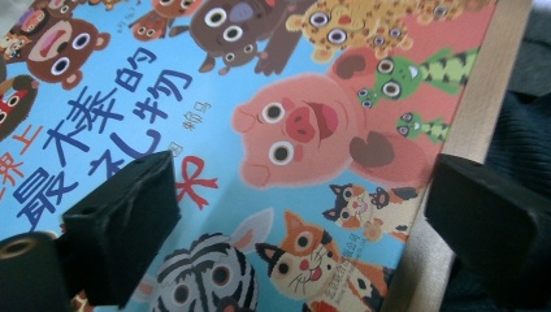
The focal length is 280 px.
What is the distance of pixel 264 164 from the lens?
0.123m

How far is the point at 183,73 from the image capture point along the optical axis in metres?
0.164

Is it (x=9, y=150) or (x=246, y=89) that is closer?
(x=246, y=89)

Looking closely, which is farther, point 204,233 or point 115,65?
point 115,65

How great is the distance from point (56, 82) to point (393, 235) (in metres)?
0.218

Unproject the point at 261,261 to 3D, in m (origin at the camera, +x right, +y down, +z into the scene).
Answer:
(-0.005, 0.038, 0.103)

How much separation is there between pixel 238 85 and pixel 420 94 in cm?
8.7

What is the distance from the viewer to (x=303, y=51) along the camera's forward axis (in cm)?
14.4

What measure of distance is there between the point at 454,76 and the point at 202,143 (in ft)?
0.387

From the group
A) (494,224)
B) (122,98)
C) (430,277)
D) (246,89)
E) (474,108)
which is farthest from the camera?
(122,98)

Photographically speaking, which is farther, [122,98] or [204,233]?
[122,98]

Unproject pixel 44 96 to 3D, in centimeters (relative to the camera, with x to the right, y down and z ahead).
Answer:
(-15.0, -3.9, 18.2)

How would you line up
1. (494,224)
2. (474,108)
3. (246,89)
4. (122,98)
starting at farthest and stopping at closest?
(122,98) > (246,89) > (474,108) > (494,224)

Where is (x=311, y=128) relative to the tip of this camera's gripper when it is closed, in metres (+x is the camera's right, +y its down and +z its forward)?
(0.006, -0.020, 0.012)

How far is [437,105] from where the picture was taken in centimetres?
11.8

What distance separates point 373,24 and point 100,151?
0.158 m

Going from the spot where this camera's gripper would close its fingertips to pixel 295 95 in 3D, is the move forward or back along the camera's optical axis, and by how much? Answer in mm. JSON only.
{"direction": "forward", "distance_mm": 22}

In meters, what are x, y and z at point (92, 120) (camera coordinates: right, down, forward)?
(-0.108, -0.021, 0.165)

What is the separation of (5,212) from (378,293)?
190 mm

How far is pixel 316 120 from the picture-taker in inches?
4.98

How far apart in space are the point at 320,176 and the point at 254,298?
0.051 m

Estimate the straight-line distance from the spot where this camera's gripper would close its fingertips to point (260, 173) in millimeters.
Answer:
17

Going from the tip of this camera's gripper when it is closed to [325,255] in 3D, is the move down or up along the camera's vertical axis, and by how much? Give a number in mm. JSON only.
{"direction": "down", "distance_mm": 28}

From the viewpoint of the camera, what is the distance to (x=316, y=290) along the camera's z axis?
0.320ft

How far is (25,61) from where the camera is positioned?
20.0cm

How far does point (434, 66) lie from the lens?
0.127 metres

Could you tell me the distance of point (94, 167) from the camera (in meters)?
0.147
